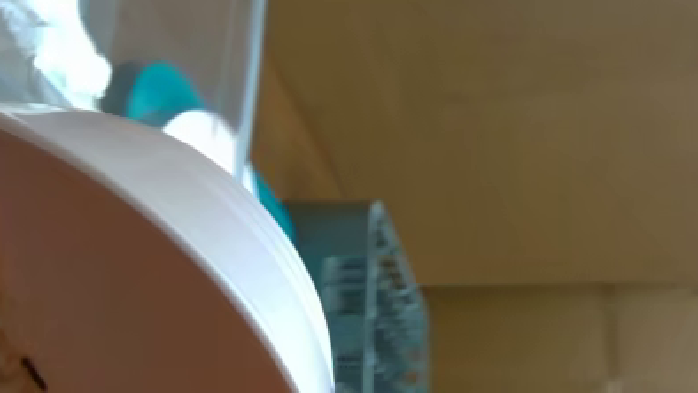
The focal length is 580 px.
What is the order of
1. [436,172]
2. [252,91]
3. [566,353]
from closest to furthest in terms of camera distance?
[252,91] < [436,172] < [566,353]

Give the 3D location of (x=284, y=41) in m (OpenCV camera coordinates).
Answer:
(-0.070, -0.166, 0.630)

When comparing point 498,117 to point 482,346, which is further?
point 482,346

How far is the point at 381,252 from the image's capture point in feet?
2.135

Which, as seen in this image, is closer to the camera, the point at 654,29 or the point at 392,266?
the point at 654,29

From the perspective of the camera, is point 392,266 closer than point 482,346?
Yes

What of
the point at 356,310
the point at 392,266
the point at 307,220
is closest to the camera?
the point at 356,310

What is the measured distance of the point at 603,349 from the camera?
1.166 m

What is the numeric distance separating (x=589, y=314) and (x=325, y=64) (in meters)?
0.859

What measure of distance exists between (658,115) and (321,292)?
0.460m

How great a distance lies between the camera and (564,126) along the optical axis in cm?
73.5

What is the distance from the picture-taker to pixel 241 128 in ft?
0.905

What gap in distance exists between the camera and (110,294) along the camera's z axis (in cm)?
12.1

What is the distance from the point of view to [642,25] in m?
0.581

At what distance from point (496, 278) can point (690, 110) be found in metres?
0.600

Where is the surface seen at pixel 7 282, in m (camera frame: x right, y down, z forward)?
(-0.074, 0.019, 0.121)

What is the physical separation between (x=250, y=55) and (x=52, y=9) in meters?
0.094

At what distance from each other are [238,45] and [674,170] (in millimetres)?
715

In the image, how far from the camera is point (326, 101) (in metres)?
0.716

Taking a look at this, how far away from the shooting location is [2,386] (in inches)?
4.95

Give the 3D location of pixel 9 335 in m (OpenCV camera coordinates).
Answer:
(-0.076, 0.031, 0.125)

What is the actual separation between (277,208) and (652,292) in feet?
3.164

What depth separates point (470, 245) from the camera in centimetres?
107.2
